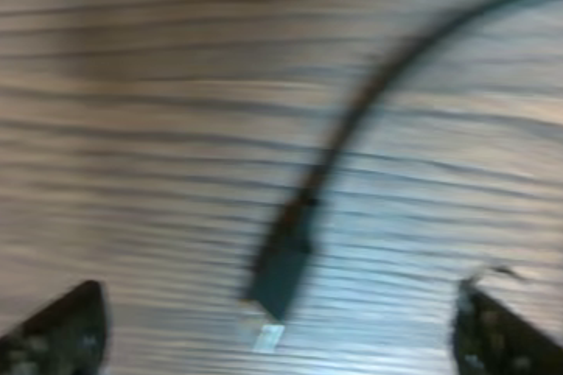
width across the plug (centimeters) = 1.4
the plug distance to camera (centimeters) = 14.3
